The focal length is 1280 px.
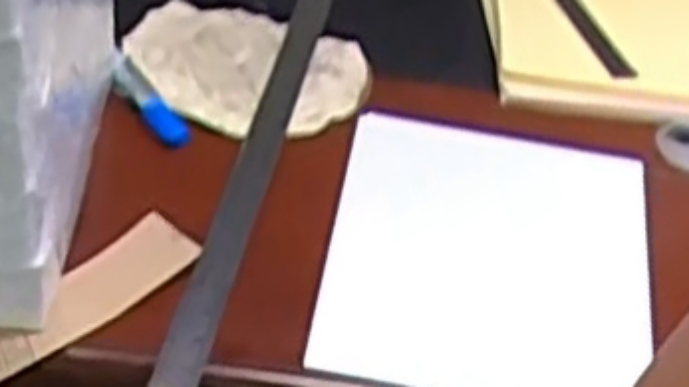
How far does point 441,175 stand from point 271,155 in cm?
12.9

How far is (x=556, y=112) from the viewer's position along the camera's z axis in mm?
1022

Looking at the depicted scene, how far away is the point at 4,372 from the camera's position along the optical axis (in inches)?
29.79

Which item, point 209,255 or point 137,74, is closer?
point 209,255

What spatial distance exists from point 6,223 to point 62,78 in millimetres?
105

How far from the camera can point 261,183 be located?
34.88 inches

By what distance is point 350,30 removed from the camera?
3.261ft

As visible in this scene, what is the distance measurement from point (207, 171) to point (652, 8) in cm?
54.2

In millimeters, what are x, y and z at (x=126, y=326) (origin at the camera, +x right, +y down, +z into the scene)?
(-137, 83, 792)

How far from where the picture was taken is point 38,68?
0.676m

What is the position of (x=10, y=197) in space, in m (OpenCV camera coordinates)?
(-0.183, 0.002, 0.694)

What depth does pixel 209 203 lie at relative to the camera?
0.859 metres

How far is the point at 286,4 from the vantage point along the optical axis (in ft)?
3.252

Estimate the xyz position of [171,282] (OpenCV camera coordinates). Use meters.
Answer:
(-0.110, 0.057, 0.807)

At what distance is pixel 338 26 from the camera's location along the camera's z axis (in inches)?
39.06

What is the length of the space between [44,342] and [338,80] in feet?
1.091

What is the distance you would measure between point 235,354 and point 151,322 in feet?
0.222

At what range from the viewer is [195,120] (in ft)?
3.050

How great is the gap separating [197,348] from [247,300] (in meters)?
0.047
